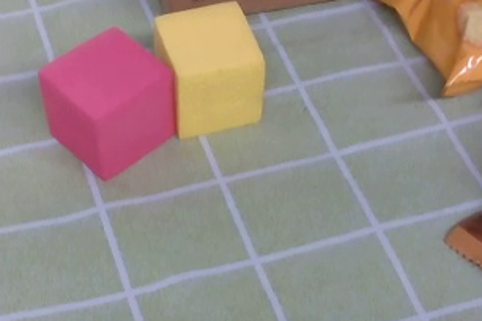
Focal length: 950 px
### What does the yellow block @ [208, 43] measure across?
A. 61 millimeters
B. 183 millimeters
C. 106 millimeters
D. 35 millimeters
D. 35 millimeters

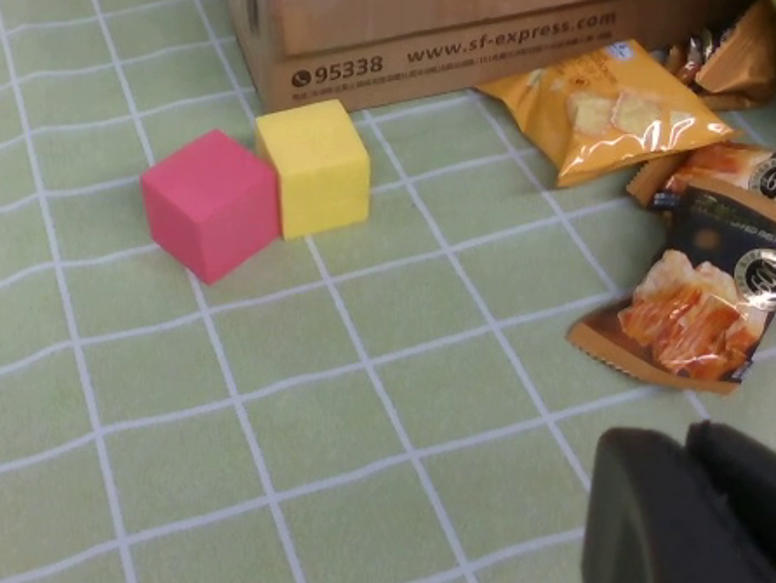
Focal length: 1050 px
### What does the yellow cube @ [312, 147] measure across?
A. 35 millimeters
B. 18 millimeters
A. 35 millimeters

